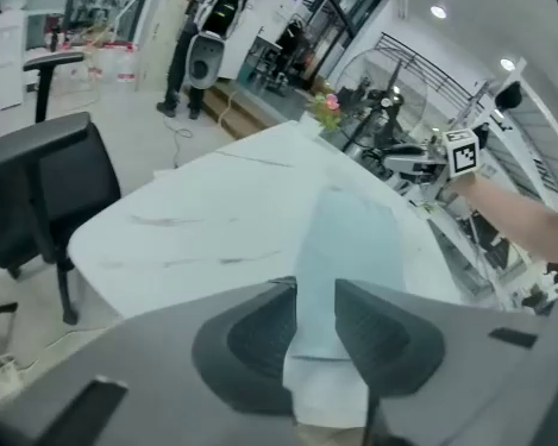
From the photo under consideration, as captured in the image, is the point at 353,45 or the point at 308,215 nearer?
the point at 308,215

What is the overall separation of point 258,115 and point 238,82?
3.606 ft

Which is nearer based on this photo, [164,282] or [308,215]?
[164,282]

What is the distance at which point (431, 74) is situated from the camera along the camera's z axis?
324.5 centimetres

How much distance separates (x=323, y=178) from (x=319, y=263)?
23.4 centimetres

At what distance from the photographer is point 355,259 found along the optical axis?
277 mm

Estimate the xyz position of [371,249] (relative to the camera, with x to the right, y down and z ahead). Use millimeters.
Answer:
(175, 55, 315)

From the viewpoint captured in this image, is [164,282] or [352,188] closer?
[164,282]

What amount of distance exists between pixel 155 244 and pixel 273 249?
0.427 ft

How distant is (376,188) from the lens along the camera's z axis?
54.7 cm

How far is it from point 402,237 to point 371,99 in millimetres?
1160

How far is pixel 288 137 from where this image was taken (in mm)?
472

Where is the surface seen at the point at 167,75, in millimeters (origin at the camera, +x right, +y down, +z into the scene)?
(-1424, -1649, 1588)

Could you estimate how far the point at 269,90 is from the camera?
2.78 metres

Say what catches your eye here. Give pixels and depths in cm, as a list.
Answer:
- towel (344,240): 29.7 cm

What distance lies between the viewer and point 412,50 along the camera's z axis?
3.20 m

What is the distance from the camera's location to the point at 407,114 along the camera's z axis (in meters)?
1.00

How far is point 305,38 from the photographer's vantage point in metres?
2.33
